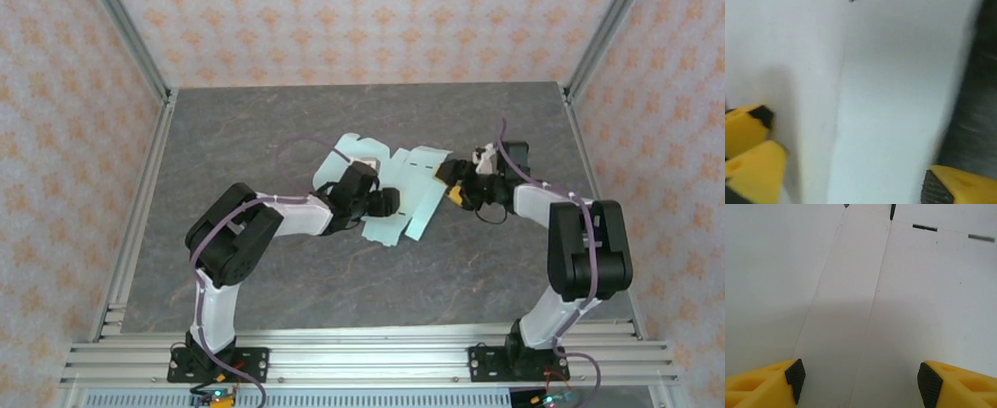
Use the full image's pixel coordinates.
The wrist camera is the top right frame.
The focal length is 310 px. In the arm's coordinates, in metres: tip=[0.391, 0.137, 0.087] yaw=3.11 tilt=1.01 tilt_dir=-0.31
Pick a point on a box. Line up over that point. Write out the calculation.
Box: at (881, 112)
Spot straight below the gripper: (956, 127)
Gap right in the picture ≈ -0.032 m
Gap up in the picture ≈ -0.002 m
Picture right, in the arm's axes = (cos(yaw), sin(yaw)) = (cos(3.11), sin(3.11)) = (-1.000, 0.032)
Picture up, in the arm's axes = (-sin(yaw), cos(yaw)) = (-0.032, -1.000)
Move = gap right × picture right + gap up × picture up = -0.032 × (-1.000, 0.032) + (-0.002) × (-0.032, -1.000) = (0.032, 0.001) m
New position = tip + move = (0.391, 0.137) + (0.032, 0.001) = (0.423, 0.138) m
Distance to move = √(0.032² + 0.001²) = 0.032 m
Already lined up (within 0.02 m)? 0.032 ≥ 0.02, so no
